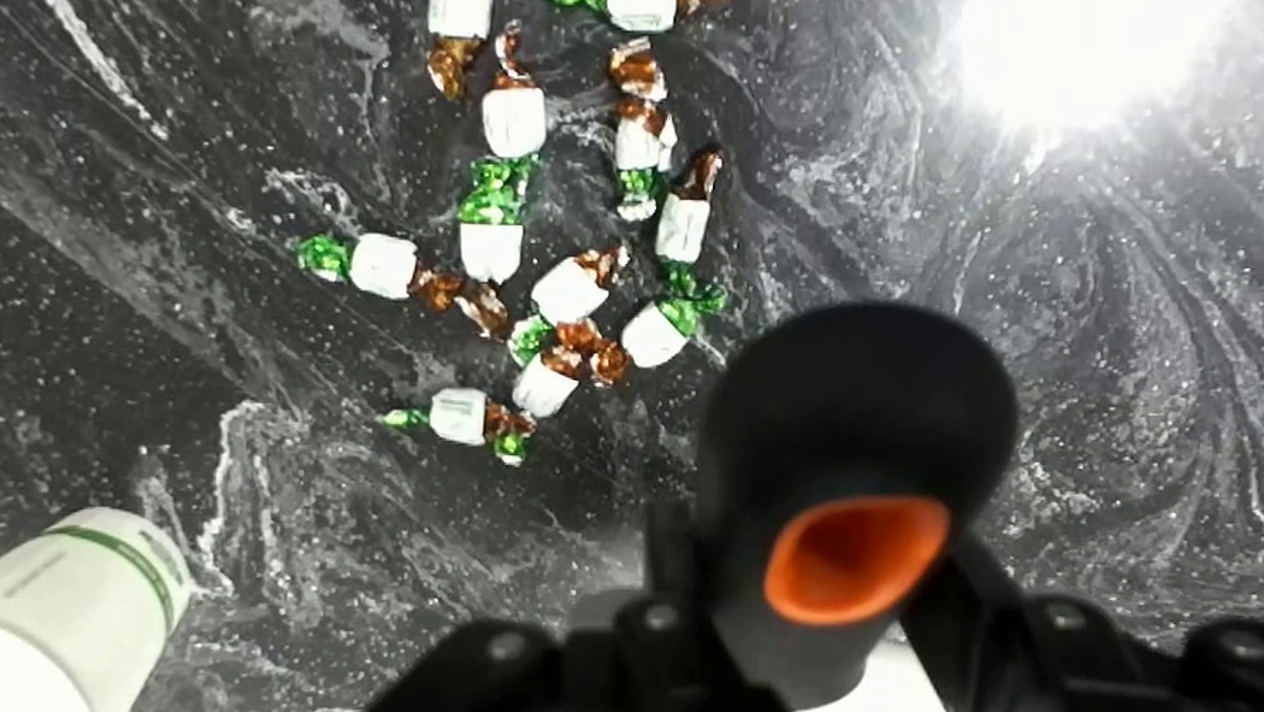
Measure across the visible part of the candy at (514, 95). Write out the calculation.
True size ≈ 4.4 cm
Edge pixels: (514, 21), (514, 158)
Size in pixels = 158 - 21 = 137 px
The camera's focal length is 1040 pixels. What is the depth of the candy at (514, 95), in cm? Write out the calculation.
Depth = focal length · true size / size in pixels = 1040 · 4.4 / 137 = 33.4 cm
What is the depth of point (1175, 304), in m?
0.385
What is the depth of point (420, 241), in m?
0.379
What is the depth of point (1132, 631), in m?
0.436
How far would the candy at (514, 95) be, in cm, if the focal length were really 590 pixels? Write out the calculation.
Depth = focal length · true size / size in pixels = 590 · 4.4 / 137 = 18.9 cm
